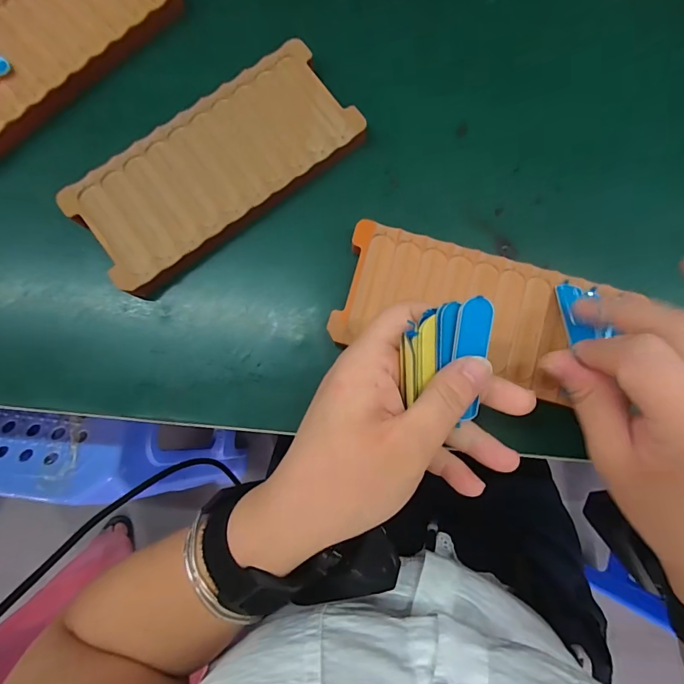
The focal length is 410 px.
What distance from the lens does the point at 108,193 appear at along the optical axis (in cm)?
24.5

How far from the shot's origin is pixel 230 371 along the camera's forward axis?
247 mm

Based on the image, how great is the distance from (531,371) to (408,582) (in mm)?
162

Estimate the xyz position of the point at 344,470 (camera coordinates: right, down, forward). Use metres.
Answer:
(0.001, 0.052, 0.167)

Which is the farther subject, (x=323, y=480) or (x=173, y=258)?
(x=173, y=258)

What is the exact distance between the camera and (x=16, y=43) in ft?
0.841

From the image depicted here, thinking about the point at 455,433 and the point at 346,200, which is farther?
the point at 346,200

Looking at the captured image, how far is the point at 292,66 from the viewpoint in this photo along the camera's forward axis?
25.3 centimetres

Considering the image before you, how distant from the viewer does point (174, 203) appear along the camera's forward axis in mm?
244

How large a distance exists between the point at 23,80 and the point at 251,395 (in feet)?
0.778

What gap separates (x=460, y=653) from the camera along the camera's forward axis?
0.608 ft

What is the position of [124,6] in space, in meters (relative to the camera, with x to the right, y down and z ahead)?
(-0.136, -0.211, 0.259)

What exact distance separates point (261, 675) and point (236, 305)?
0.184 metres

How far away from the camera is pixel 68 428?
0.507 m

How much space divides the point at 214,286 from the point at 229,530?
0.459 ft

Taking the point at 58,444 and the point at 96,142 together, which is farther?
the point at 58,444

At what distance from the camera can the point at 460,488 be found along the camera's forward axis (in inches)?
7.91

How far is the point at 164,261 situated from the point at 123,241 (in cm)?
2.7

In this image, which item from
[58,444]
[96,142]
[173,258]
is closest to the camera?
[173,258]

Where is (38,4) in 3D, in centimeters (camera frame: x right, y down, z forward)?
(-18.9, -21.1, 26.0)

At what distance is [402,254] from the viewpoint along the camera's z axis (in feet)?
0.788

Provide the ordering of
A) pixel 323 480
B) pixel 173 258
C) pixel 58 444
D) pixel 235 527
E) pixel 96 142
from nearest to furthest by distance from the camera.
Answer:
pixel 323 480
pixel 235 527
pixel 173 258
pixel 96 142
pixel 58 444

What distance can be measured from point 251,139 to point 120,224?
93 millimetres
